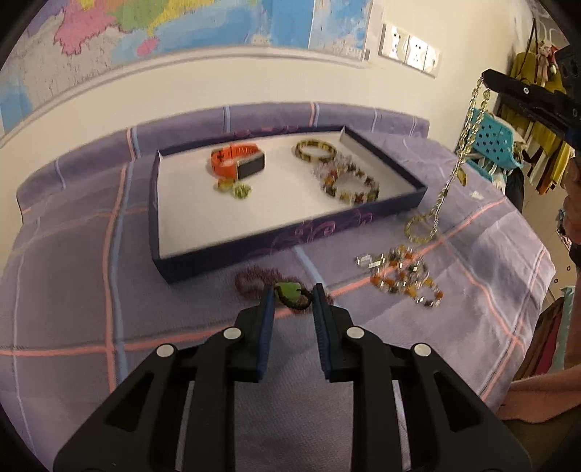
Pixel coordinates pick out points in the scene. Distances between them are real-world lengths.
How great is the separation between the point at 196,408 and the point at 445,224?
0.305m

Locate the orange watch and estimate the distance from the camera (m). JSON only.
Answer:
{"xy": [237, 163], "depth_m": 0.230}

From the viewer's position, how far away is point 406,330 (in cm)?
14.7

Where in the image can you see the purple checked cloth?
(91, 318)

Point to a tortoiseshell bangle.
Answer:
(314, 150)

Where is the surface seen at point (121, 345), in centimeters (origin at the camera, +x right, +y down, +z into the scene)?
(-12.3, 7.9, 11.1)

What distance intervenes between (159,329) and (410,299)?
0.199 m

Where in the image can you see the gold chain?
(450, 181)

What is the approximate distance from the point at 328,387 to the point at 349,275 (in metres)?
0.092

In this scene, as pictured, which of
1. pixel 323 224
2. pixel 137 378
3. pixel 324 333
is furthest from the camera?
pixel 323 224

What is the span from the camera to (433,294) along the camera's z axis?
0.170 m

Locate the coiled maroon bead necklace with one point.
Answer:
(251, 281)

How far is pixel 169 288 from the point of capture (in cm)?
15.0

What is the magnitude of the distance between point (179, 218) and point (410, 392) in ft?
0.721

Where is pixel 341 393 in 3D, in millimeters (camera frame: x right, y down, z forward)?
(32, 101, 114)

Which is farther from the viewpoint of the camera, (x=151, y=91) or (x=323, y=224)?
(x=151, y=91)

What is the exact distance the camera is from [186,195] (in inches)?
8.74

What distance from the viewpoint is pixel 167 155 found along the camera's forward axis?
0.247 m

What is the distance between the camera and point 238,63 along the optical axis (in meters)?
0.284

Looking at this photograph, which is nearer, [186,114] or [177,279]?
[177,279]

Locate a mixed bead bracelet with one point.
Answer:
(349, 180)

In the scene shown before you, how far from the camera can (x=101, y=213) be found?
185 millimetres

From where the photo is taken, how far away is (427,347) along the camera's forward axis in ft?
0.205
